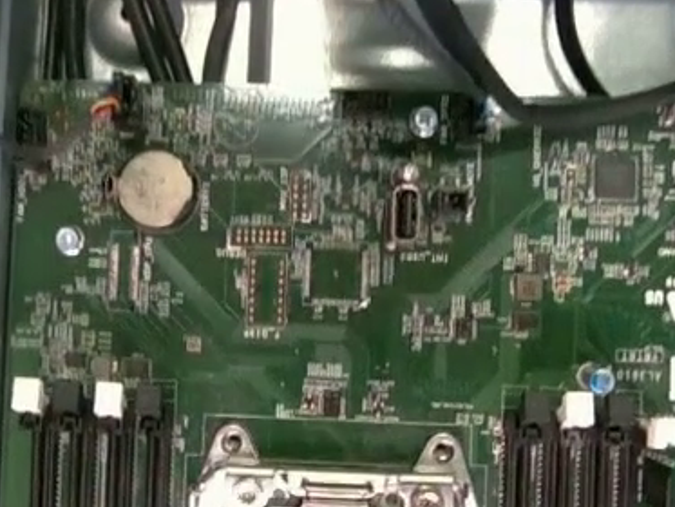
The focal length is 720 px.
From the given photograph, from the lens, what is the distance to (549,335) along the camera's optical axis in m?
0.195

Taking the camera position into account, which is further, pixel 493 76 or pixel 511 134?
pixel 511 134

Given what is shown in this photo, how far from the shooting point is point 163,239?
0.629 feet

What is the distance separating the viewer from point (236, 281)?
19.2cm

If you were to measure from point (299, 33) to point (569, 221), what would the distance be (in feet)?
0.306

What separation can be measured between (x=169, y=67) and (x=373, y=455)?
123 millimetres

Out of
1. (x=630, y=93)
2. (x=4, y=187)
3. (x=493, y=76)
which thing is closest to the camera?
(x=493, y=76)

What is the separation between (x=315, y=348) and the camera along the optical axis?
0.192 metres

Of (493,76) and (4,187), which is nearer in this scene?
(493,76)

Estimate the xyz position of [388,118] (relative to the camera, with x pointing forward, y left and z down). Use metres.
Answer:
(0.197, -0.013, -0.036)

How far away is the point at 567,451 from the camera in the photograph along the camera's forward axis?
18.8 centimetres

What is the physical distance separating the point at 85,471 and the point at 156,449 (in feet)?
0.064

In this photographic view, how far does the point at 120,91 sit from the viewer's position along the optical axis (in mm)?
176

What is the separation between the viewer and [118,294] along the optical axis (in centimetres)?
19.0

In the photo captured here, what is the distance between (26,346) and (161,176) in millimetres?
59

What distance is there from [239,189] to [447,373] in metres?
0.074

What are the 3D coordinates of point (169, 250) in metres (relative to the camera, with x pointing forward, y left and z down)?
(0.192, 0.045, -0.001)

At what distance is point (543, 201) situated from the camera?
198 mm

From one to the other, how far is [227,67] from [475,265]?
0.091 m

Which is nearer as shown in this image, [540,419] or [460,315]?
[540,419]

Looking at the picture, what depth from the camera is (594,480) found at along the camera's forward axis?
188 mm

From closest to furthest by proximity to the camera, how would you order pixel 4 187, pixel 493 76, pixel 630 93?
pixel 493 76
pixel 4 187
pixel 630 93

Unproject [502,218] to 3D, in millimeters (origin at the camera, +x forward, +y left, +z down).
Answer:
(197, -44, -9)
